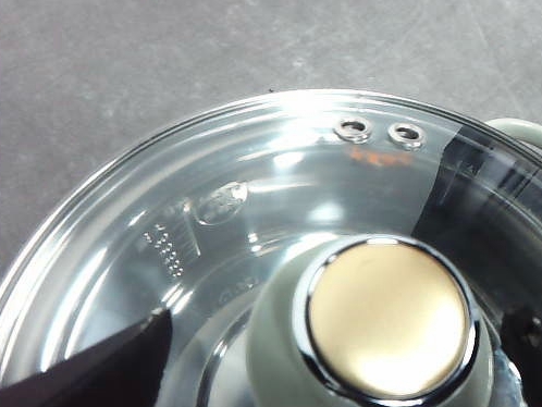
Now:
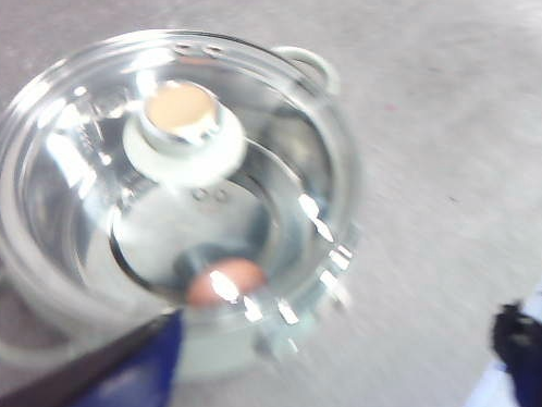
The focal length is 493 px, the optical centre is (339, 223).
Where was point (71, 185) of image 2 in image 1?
hidden
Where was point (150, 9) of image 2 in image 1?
[271, 41]
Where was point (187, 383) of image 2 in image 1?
out of view
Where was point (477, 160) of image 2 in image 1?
out of view
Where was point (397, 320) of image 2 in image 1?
out of view
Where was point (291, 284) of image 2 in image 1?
out of view
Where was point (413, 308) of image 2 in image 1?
out of view
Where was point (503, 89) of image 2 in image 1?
out of view
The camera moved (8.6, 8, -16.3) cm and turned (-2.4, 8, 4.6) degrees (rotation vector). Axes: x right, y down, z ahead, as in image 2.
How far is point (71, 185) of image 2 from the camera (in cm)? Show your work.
In image 1: hidden, so can't triangulate
Depth by eye ~ 35.5 cm
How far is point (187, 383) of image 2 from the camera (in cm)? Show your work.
In image 1: out of view, so can't triangulate
Depth by eye ~ 40.1 cm
